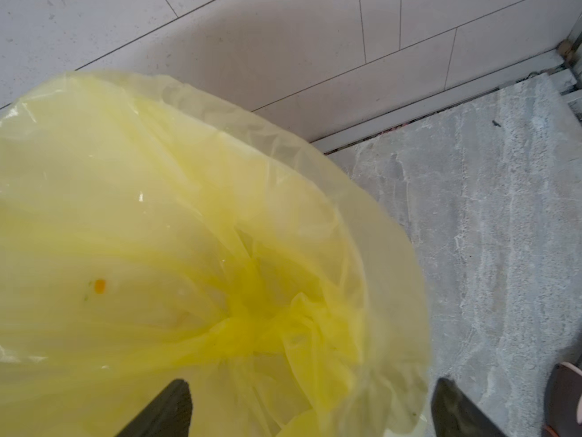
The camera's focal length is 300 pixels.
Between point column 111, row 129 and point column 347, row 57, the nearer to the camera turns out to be point column 111, row 129.
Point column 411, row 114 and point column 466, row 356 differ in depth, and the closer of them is point column 466, row 356.
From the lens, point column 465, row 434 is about 7.0 centimeters away.
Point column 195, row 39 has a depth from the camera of 27.6 centimeters.
